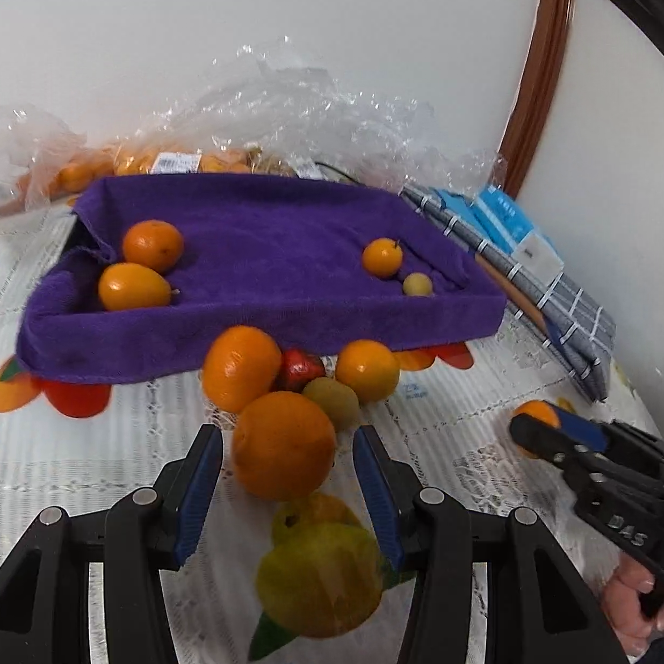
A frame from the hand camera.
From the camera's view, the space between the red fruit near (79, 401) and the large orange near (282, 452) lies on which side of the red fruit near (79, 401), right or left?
right
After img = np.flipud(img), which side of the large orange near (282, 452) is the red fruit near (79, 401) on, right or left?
left
